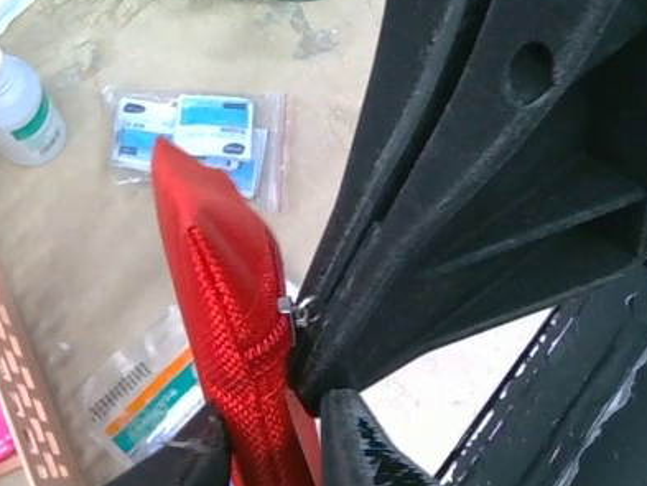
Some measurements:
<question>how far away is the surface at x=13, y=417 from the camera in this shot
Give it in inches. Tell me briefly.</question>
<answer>The range from the camera to the surface at x=13, y=417 is 13.5 inches.</answer>
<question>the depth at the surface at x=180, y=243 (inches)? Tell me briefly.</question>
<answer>The surface at x=180, y=243 appears at a camera distance of 5.4 inches.</answer>
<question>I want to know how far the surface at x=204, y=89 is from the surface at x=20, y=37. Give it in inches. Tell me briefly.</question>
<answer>Measured point to point, the surface at x=204, y=89 and the surface at x=20, y=37 are 5.2 inches apart.</answer>
